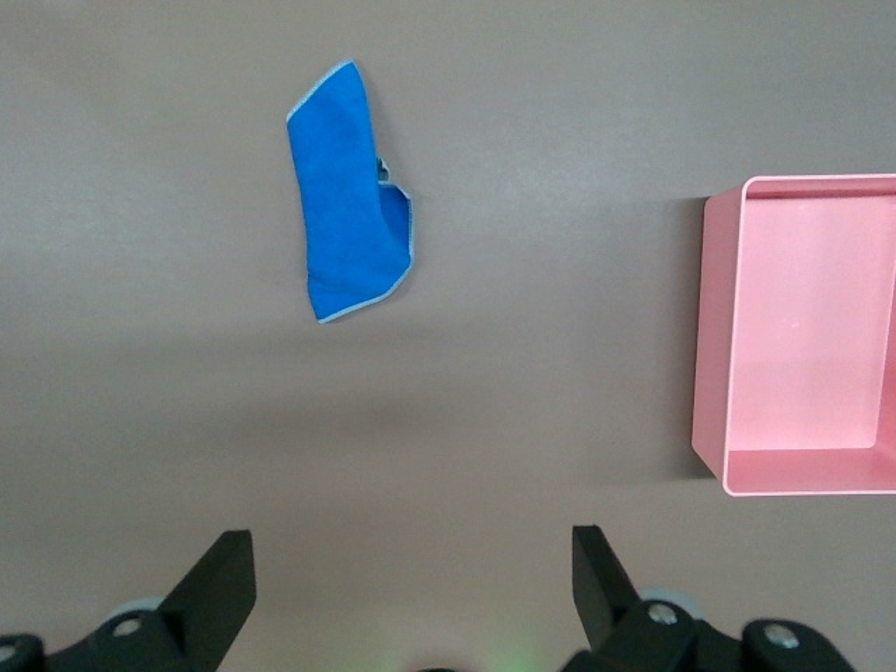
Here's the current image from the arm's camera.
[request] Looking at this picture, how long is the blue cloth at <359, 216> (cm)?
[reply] 26.0 cm
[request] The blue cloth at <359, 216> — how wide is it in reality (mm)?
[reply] 102 mm
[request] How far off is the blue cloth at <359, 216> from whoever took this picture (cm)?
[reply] 59.5 cm
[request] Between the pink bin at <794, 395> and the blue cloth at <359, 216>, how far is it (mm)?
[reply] 551 mm
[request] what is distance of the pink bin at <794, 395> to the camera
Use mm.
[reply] 641 mm
